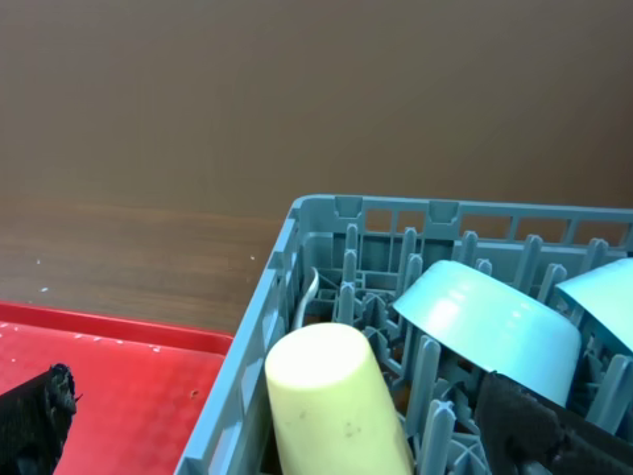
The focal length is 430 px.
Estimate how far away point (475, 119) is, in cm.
54.2
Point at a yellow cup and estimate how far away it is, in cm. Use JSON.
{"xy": [335, 417], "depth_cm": 20.5}
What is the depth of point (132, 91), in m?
0.64
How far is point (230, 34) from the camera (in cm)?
57.1
